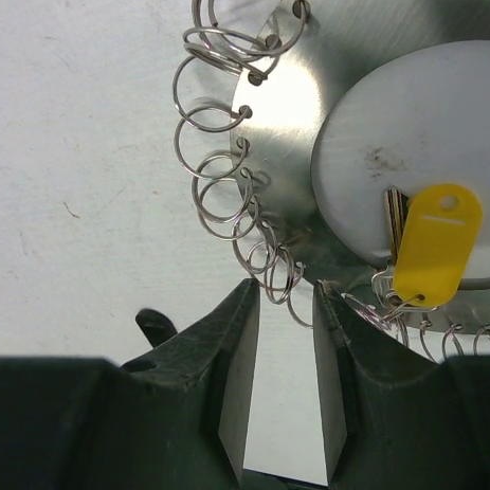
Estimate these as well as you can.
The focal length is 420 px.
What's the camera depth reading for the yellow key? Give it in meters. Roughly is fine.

That's 0.13m.

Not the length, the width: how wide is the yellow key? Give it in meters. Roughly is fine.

Roughly 0.02m.

